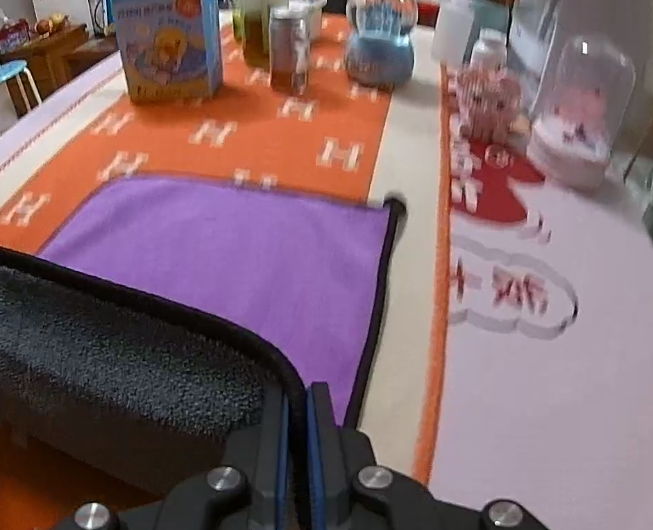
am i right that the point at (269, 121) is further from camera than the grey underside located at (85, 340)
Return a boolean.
true
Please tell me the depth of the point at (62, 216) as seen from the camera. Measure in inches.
13.8 inches
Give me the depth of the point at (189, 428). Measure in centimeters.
12.3 centimeters
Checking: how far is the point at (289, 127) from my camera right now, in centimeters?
46.5 centimeters
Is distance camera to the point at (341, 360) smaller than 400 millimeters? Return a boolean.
true
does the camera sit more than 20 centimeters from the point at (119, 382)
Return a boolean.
false
